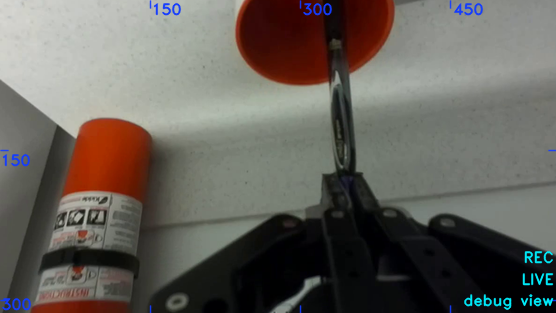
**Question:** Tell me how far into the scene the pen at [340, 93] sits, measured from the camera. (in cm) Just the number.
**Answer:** 16.5

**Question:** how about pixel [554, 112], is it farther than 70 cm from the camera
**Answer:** No

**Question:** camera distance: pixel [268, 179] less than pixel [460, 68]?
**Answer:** No

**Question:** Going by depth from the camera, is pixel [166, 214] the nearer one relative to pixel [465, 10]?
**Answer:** No

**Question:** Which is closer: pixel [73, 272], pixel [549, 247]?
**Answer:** pixel [73, 272]

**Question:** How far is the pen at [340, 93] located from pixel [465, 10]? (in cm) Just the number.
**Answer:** 20.4

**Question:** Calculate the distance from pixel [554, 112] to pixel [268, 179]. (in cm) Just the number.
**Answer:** 35.1

